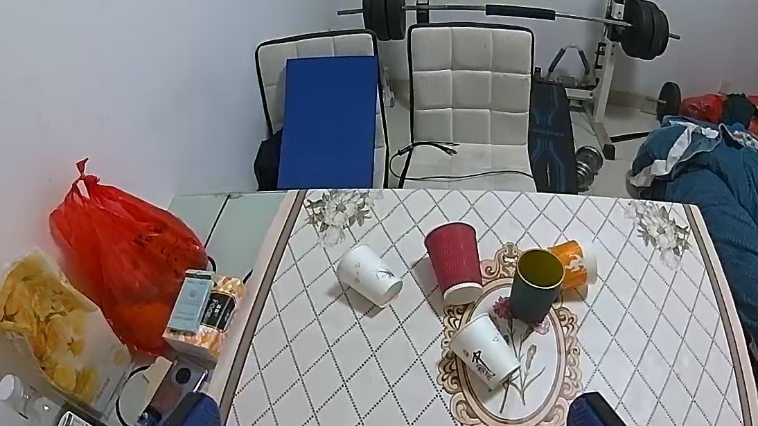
the red paper cup at (451,245) grasp width = 3 inches.
3D dist the dark cup at (540,273) to the red bag at (128,251) = 25 inches.
straight-line distance the red paper cup at (451,245) to the white cup at (362,270) = 5 inches.
